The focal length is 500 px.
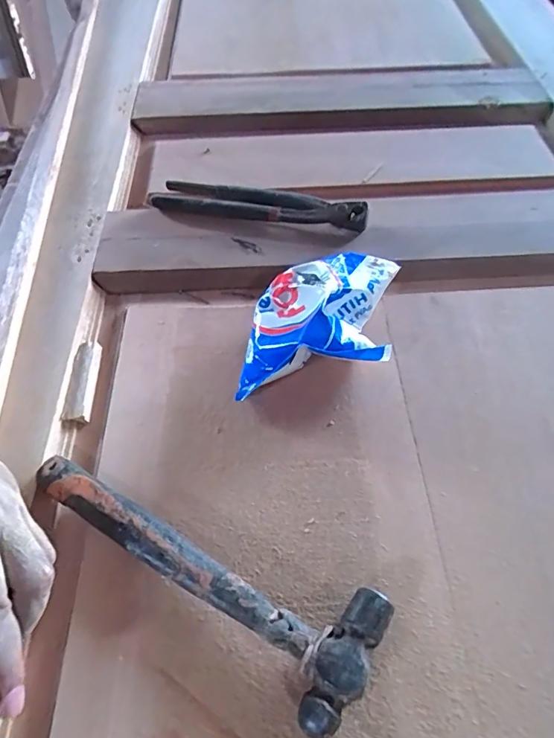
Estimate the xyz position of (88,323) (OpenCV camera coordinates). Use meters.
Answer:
(-0.168, -0.040, 0.442)

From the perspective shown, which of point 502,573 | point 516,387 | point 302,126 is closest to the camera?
point 502,573

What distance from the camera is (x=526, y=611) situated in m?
0.299

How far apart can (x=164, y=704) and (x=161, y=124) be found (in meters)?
0.625

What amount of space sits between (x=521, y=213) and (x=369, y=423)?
0.299m

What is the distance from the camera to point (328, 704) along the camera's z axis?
256mm

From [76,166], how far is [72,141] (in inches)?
2.03

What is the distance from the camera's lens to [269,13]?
86.0 cm

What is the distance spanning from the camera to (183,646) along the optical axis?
295 mm

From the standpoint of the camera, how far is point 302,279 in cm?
41.8

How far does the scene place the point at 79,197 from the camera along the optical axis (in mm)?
543

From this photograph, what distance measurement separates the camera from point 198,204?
50.6cm

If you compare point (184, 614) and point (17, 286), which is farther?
point (17, 286)

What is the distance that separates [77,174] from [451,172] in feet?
1.414

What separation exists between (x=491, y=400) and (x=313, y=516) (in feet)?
0.551

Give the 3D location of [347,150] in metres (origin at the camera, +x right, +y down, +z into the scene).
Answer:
(0.084, -0.262, 0.594)

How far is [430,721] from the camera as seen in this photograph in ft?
0.885

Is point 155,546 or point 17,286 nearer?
point 155,546

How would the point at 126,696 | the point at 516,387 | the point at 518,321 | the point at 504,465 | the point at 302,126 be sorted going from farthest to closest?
the point at 302,126
the point at 518,321
the point at 516,387
the point at 504,465
the point at 126,696

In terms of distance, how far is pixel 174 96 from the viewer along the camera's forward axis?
0.679 m

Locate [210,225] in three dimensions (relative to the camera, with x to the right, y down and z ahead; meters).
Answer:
(-0.067, -0.144, 0.499)

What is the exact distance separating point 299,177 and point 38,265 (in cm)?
29.6
